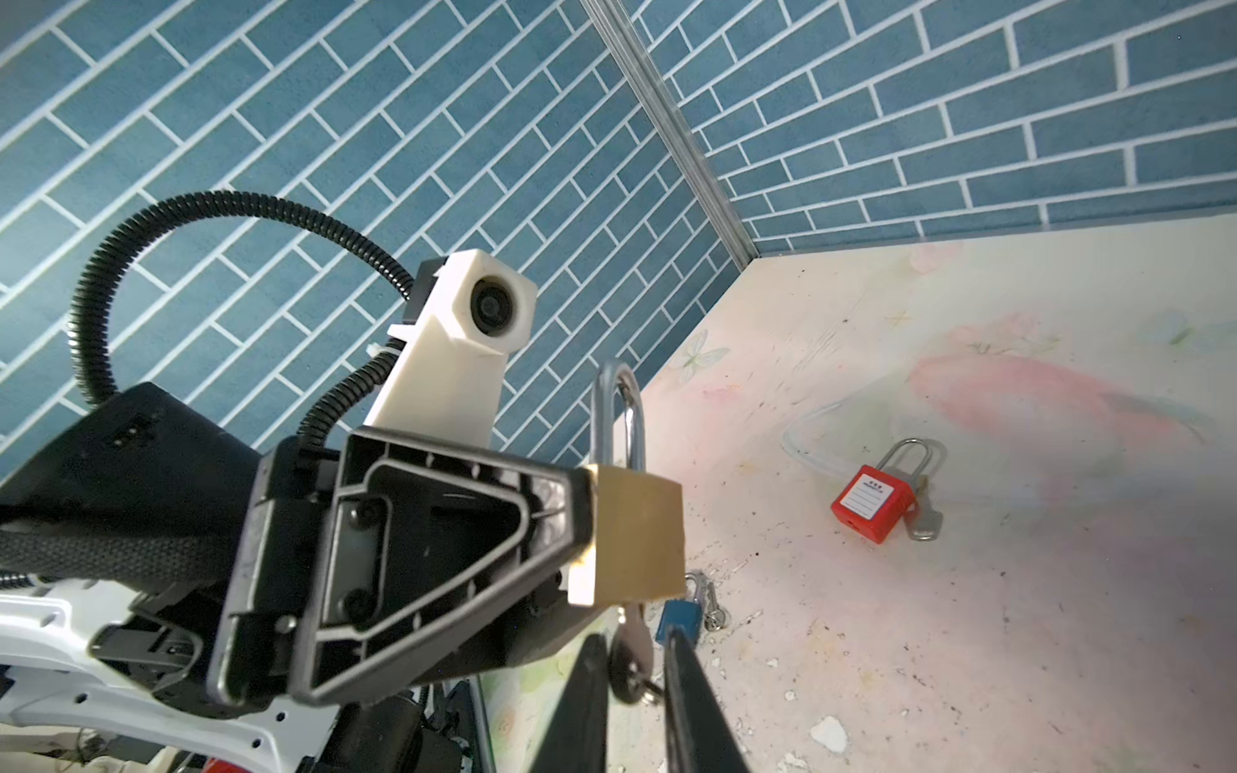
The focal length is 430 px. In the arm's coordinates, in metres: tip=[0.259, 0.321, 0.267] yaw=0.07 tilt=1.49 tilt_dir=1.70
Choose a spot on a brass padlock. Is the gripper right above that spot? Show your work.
Brass padlock: at (629, 570)
Going straight down, the gripper lands at: (624, 654)
Error right in the picture ≈ 0.008 m
Error up in the picture ≈ 0.011 m
Picture right, in the arm's axes = (cos(yaw), sin(yaw)) = (cos(0.07), sin(0.07)) = (0.998, 0.070)
Picture up, in the arm's axes = (-sin(yaw), cos(yaw)) = (-0.070, 0.998)
Move = error right · picture right + error up · picture up = 0.008 · (0.998, 0.070) + 0.011 · (-0.070, 0.998) = (0.007, 0.012) m
Target = tip + move = (0.259, 0.321) + (0.007, 0.012) = (0.266, 0.333) m
Distance to move = √(0.007² + 0.012²) = 0.014 m
Lined up (within 0.02 m)? 0.014 < 0.02, so yes
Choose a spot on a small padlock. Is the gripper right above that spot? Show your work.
Small padlock: at (878, 497)
Going straight down, the gripper lands at: (624, 654)
Error right in the picture ≈ 0.073 m
Error up in the picture ≈ 0.190 m
Picture right, in the arm's axes = (cos(yaw), sin(yaw)) = (cos(0.07), sin(0.07)) = (0.998, 0.070)
Picture up, in the arm's axes = (-sin(yaw), cos(yaw)) = (-0.070, 0.998)
Move = error right · picture right + error up · picture up = 0.073 · (0.998, 0.070) + 0.190 · (-0.070, 0.998) = (0.060, 0.195) m
Target = tip + move = (0.259, 0.321) + (0.060, 0.195) = (0.319, 0.516) m
Distance to move = √(0.060² + 0.195²) = 0.204 m
Lined up (within 0.02 m)? 0.204 ≥ 0.02, so no
